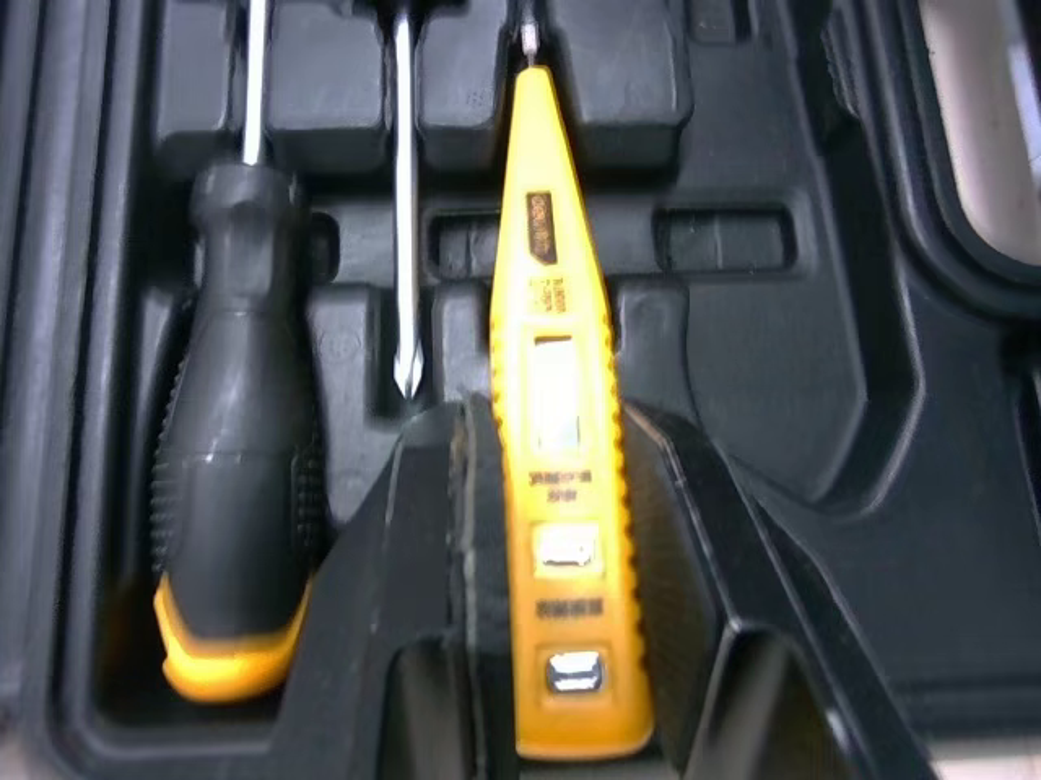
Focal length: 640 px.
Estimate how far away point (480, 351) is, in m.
0.11
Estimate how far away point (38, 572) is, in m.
0.09
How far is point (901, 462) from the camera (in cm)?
11.0
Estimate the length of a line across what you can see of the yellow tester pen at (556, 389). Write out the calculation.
Real size ≈ 1.7 cm
Endpoints: (494, 394), (616, 385)
Size in pixels = sqrt((616 - 494)^2 + (394 - 385)^2) = 122 px
